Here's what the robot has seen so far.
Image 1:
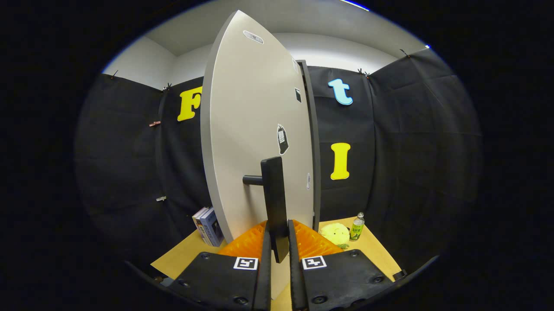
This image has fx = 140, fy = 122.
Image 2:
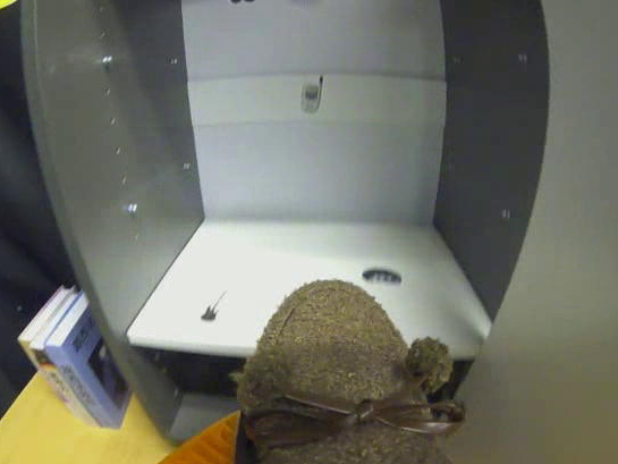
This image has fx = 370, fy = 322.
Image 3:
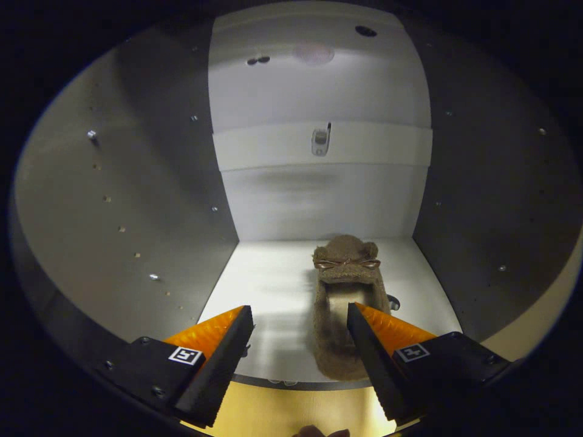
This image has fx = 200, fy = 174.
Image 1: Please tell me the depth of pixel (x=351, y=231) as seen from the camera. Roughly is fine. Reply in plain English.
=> Pixel (x=351, y=231) has a depth from the camera of 58 centimetres.
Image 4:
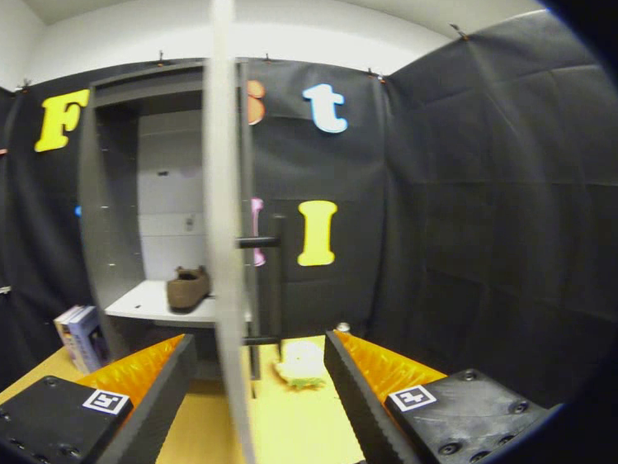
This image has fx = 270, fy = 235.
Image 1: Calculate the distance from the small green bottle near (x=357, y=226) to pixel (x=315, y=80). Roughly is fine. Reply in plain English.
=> The 3D distance between the small green bottle near (x=357, y=226) and pixel (x=315, y=80) comes to 115 centimetres.
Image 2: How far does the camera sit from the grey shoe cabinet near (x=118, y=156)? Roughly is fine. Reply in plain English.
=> The grey shoe cabinet near (x=118, y=156) is at a depth of 30 centimetres.
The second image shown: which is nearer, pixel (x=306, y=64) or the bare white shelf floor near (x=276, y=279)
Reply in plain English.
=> Between pixel (x=306, y=64) and the bare white shelf floor near (x=276, y=279), the lens is nearest to the bare white shelf floor near (x=276, y=279).
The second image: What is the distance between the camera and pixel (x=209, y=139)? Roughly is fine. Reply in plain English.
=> The z-distance from the camera to pixel (x=209, y=139) is 52 centimetres.
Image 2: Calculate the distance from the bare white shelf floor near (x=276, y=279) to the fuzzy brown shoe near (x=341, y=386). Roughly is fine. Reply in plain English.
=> From the bare white shelf floor near (x=276, y=279) to the fuzzy brown shoe near (x=341, y=386) it is 28 centimetres.
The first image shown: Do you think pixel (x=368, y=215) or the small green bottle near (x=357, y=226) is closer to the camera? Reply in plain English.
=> Measured from the camera, the closer of pixel (x=368, y=215) and the small green bottle near (x=357, y=226) is the small green bottle near (x=357, y=226).
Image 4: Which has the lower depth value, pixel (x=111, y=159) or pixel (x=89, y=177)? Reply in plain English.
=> Of the two, pixel (x=111, y=159) and pixel (x=89, y=177), the one nearest the camera is pixel (x=89, y=177).
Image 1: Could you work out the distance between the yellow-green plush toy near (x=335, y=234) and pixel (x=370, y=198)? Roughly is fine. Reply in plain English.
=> Measured point to point, the yellow-green plush toy near (x=335, y=234) and pixel (x=370, y=198) are 70 centimetres apart.
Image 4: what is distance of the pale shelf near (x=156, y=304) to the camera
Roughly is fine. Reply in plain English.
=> The pale shelf near (x=156, y=304) lies at roughly 55 centimetres from the camera.
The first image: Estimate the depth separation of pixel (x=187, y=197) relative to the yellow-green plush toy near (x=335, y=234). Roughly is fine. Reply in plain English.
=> With the yellow-green plush toy near (x=335, y=234) set to zero depth, pixel (x=187, y=197) sits at 30 centimetres.
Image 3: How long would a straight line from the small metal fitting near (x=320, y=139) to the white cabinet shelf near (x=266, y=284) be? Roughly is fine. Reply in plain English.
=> The distance separating the small metal fitting near (x=320, y=139) and the white cabinet shelf near (x=266, y=284) is roughly 26 centimetres.
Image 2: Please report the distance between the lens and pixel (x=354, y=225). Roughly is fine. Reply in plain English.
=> Measured from the camera, pixel (x=354, y=225) is 54 centimetres away.
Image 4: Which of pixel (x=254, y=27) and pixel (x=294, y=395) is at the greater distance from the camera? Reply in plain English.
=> Between pixel (x=294, y=395) and pixel (x=254, y=27), the one that lies farther from the camera is pixel (x=254, y=27).
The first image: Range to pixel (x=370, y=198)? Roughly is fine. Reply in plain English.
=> From the lens, pixel (x=370, y=198) is about 107 centimetres away.
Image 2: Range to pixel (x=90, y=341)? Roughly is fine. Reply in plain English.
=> Pixel (x=90, y=341) appears at a camera distance of 45 centimetres.
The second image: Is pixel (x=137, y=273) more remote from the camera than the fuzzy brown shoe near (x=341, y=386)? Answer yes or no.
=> Yes.
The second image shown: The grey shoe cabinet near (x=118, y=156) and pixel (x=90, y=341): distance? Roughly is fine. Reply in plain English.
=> The real-world distance between the grey shoe cabinet near (x=118, y=156) and pixel (x=90, y=341) is approximately 34 centimetres.
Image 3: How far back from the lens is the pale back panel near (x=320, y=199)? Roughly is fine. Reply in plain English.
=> The image puts the pale back panel near (x=320, y=199) at a depth of 33 centimetres.
